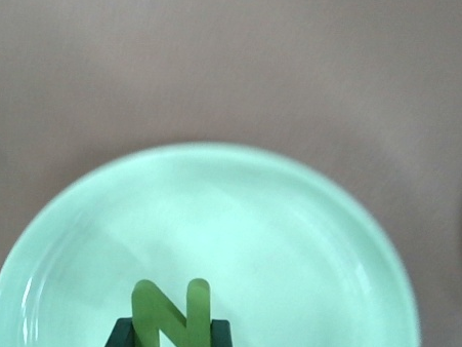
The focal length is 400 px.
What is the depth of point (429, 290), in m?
0.201
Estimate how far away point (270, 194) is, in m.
0.183
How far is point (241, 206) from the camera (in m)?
0.188
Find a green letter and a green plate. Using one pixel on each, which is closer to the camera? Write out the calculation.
Green letter: at (156, 313), depth ≈ 14.8 cm
Green plate: at (301, 269), depth ≈ 19.4 cm
Depths: 14.8 < 19.4
Answer: green letter
